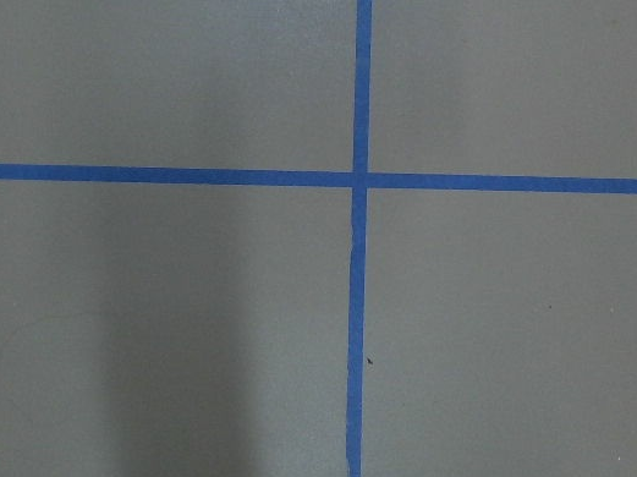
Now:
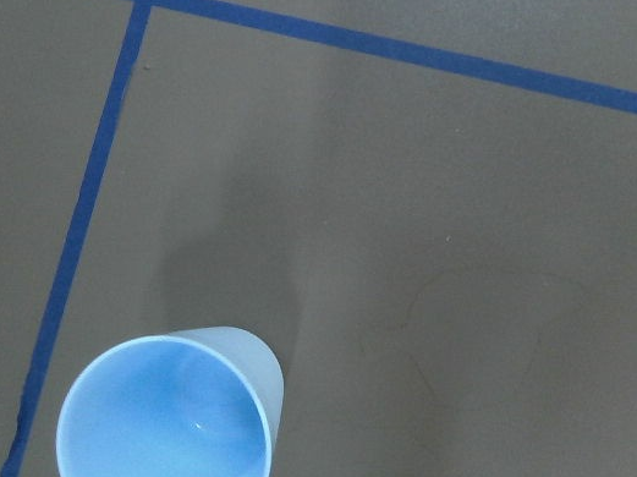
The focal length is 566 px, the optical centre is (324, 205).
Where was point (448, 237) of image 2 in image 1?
[13, 303]
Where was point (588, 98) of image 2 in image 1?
[91, 177]
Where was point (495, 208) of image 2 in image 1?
[43, 273]
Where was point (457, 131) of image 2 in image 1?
[2, 223]
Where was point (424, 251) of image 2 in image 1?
out of view
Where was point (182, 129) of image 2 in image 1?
out of view
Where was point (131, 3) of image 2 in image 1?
out of view
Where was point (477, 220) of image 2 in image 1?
[32, 285]
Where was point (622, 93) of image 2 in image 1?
[114, 168]
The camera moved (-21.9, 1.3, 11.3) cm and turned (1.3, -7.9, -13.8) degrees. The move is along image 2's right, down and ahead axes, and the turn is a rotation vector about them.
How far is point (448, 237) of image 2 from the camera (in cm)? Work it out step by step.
Match in image 1: (13, 303)
Lens distortion: small
Without the rotation = (13, 303) rotated by (-1.3, 7.9, 13.8) degrees = (92, 246)
Shift in x = 92 - 448 = -356 px
Pixels from centre = 92 - 324 = -232 px
Depth = (focal length * move right - pixels from centre * move ahead) / shift = (566 * (-21.9) - (-232) * 11.3) / (-356) = (-12395.4 - (-2621.6)) / (-356) = -9773.8 / (-356) = 27.5 cm
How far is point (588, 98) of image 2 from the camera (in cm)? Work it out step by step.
Match in image 1: (91, 177)
Lens distortion: small
Without the rotation = (91, 177) rotated by (-1.3, 7.9, 13.8) degrees = (189, 148)
Shift in x = 189 - 588 = -399 px
Pixels from centre = 189 - 324 = -135 px
Depth = (focal length * move right - pixels from centre * move ahead) / shift = (566 * (-21.9) - (-135) * 11.3) / (-399) = (-12395.4 - (-1525.5)) / (-399) = -10869.9 / (-399) = 27.2 cm
